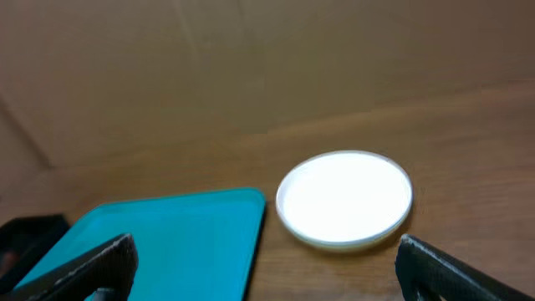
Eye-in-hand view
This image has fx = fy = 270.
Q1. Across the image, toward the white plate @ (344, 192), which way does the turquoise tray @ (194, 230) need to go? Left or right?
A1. right

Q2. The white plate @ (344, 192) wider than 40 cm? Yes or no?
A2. no

